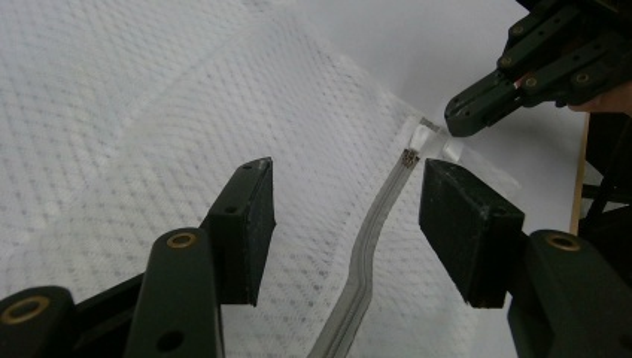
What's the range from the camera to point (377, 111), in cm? 22.3
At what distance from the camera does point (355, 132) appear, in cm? 20.8
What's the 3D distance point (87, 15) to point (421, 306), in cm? 24.2
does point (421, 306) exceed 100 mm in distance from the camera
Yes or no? yes
